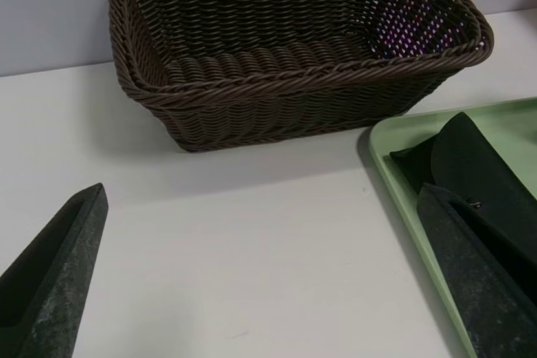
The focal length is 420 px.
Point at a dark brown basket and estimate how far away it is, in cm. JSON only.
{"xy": [262, 59], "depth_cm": 45.3}
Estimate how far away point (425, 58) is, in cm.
31.2
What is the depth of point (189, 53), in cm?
46.0
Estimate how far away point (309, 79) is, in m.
0.30
